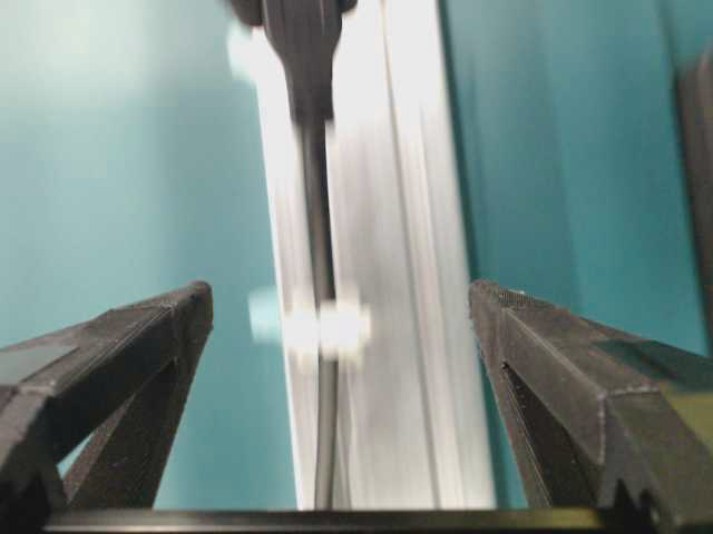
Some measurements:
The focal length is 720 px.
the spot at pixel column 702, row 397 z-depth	8.3 cm
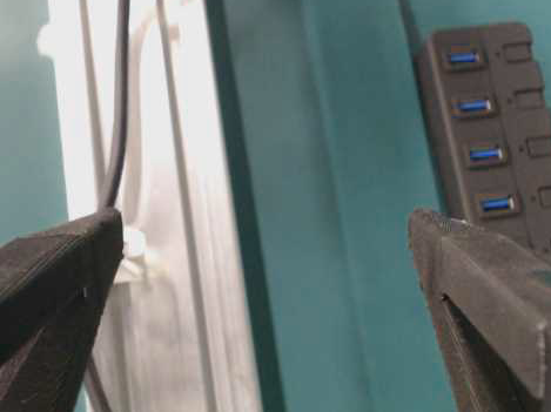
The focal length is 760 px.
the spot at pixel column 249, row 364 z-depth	27.5 cm
